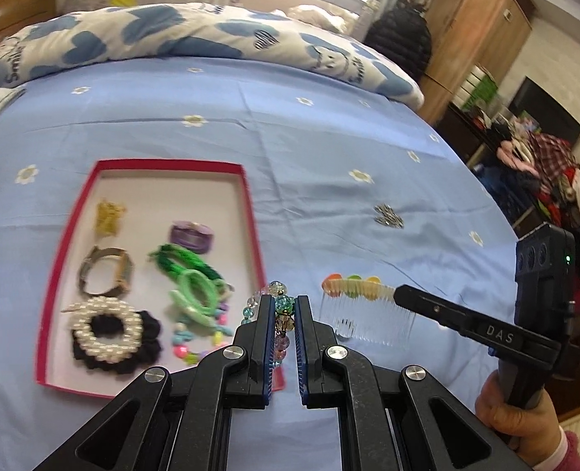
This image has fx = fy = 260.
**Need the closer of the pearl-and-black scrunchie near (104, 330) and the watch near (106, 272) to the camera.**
the pearl-and-black scrunchie

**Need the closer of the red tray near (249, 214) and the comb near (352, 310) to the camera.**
the comb

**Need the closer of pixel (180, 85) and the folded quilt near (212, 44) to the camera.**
pixel (180, 85)

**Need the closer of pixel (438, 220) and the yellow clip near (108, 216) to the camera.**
the yellow clip near (108, 216)

